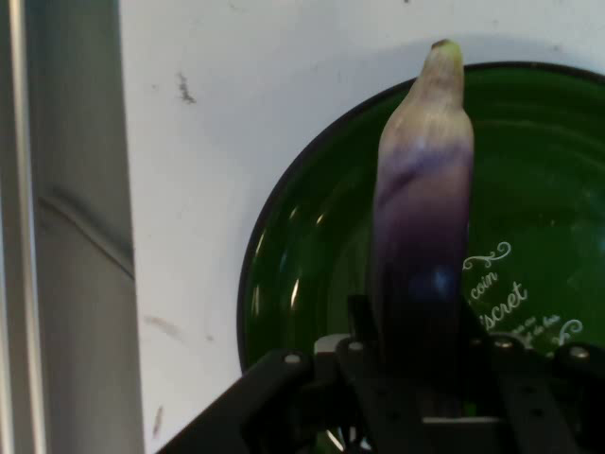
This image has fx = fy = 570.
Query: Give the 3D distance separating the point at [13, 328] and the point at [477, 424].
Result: about 38 cm
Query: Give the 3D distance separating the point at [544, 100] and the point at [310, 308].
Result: about 14 cm
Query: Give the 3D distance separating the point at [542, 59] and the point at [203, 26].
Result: about 17 cm
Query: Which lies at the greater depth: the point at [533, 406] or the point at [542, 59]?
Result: the point at [542, 59]
